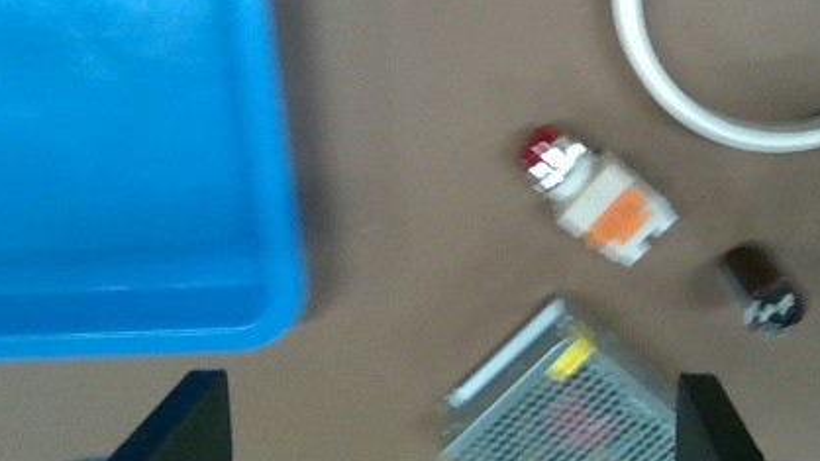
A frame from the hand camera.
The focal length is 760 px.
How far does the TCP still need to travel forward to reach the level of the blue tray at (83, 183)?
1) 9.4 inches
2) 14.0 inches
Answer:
1
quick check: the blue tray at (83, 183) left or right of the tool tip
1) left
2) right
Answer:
1
